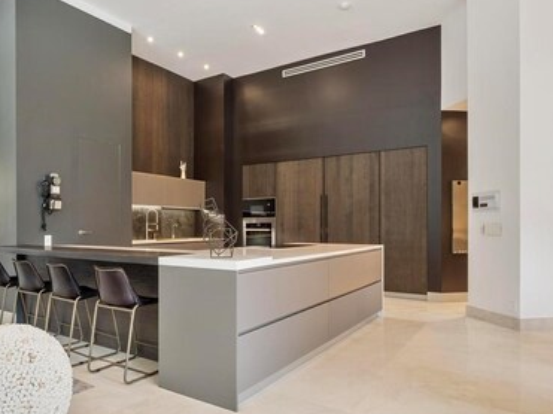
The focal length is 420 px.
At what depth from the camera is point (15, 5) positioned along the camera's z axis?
16.3 ft

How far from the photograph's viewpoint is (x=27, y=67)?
5.04 metres

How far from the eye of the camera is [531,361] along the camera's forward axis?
4186mm

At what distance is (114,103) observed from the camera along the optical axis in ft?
20.5

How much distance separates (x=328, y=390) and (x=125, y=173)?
462 centimetres

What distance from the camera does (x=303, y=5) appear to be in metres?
6.26

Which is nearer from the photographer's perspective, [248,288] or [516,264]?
[248,288]

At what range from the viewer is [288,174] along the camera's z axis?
8410mm

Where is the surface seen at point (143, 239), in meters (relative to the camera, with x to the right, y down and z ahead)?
(-2.53, 0.61, 7.74)

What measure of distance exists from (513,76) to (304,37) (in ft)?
10.8

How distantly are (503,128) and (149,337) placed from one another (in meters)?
4.86

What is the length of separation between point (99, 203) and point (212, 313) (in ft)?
12.4

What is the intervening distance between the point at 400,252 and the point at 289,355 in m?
4.23

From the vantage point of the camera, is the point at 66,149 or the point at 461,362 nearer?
the point at 461,362

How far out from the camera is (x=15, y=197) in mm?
4883

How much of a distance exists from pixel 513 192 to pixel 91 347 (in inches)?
199

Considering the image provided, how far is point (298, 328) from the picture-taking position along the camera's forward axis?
3.70m

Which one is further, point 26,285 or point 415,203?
point 415,203

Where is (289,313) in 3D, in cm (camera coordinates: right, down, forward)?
(9, 89, 355)

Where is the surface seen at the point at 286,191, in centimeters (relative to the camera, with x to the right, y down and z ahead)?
(16, -30, 842)

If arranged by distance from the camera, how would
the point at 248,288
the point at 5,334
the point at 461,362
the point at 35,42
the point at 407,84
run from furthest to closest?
the point at 407,84 → the point at 35,42 → the point at 461,362 → the point at 248,288 → the point at 5,334

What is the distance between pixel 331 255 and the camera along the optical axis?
4250 millimetres

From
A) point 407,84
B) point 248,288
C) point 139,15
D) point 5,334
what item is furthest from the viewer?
point 407,84
